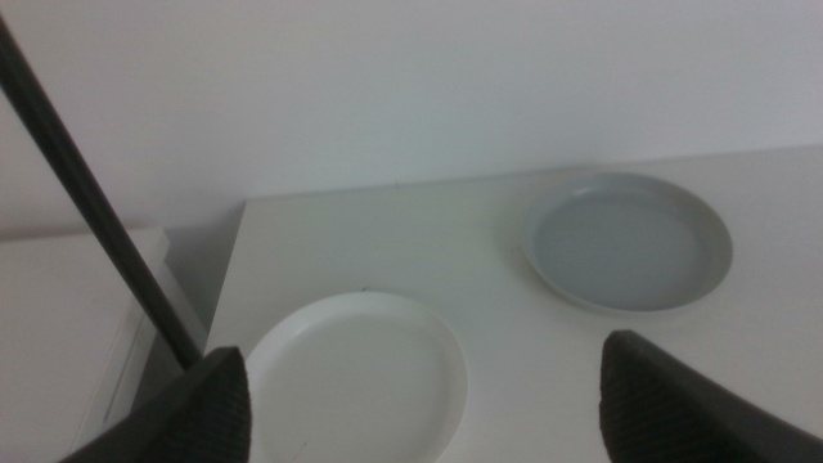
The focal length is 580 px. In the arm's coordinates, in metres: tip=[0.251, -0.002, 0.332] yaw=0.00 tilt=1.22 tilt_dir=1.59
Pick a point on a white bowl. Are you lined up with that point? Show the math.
White bowl: at (354, 378)
Going straight down, the gripper lands: below the image
Gap right in the image ≈ -0.079 m
Gap up in the image ≈ 0.210 m
Image right, in the arm's axes = (cos(yaw), sin(yaw)) = (cos(0.00), sin(0.00)) = (1.000, 0.000)
Image up, in the arm's axes = (-sin(yaw), cos(yaw)) = (0.000, 1.000)
Move = gap right * image right + gap up * image up = -0.079 * (1.000, 0.000) + 0.210 * (0.000, 1.000) = (-0.079, 0.210) m
Goal = tip + move = (0.251, -0.002) + (-0.079, 0.210) = (0.172, 0.208) m
Distance to move = sqrt((-0.079)^2 + 0.210^2) = 0.224 m
Lined up (within 0.02 m)? 0.224 >= 0.02, so no
